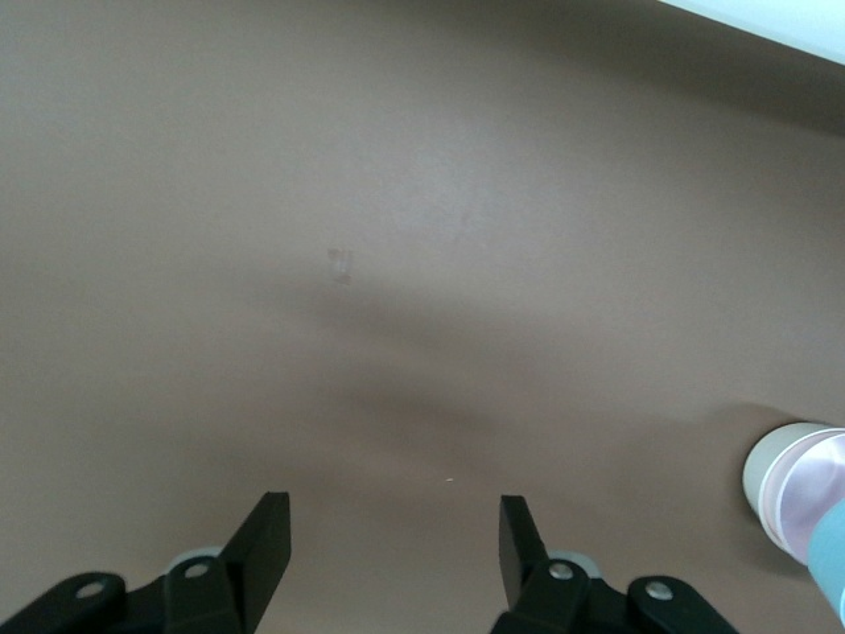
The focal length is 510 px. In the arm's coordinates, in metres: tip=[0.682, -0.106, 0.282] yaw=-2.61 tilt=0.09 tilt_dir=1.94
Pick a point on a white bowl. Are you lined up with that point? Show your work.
White bowl: at (773, 464)
Going straight down, the gripper lands at: (420, 332)
Error right in the picture ≈ 0.300 m
Error up in the picture ≈ -0.111 m
Picture right, in the arm's axes = (cos(yaw), sin(yaw)) = (cos(-2.61), sin(-2.61)) = (-0.862, -0.507)
Picture up, in the arm's axes = (-sin(yaw), cos(yaw)) = (0.507, -0.862)
Move = error right · picture right + error up · picture up = 0.300 · (-0.862, -0.507) + (-0.111) · (0.507, -0.862) = (-0.315, -0.056) m
New position = tip + move = (0.682, -0.106) + (-0.315, -0.056) = (0.367, -0.162) m
Length of the move = √((-0.315)² + (-0.056)²) = 0.320 m
Lined up (within 0.02 m)? 0.320 ≥ 0.02, so no
